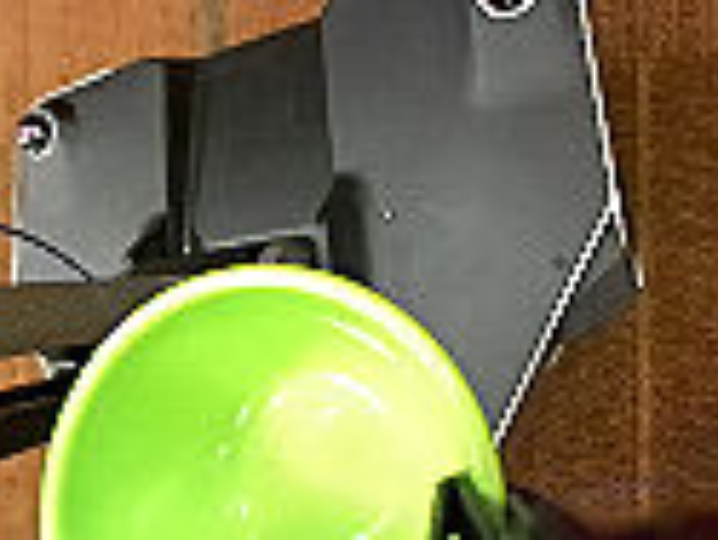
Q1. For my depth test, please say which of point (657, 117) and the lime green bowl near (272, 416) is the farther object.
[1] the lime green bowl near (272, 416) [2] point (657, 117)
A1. [2] point (657, 117)

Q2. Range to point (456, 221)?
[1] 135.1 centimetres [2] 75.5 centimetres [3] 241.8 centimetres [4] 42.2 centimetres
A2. [4] 42.2 centimetres

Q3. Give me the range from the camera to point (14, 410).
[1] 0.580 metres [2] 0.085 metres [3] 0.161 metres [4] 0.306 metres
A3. [4] 0.306 metres

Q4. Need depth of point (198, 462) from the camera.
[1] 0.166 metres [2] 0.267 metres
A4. [1] 0.166 metres

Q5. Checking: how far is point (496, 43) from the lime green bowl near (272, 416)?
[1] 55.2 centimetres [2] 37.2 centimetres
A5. [2] 37.2 centimetres

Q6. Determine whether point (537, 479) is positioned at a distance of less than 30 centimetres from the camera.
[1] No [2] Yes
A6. [1] No

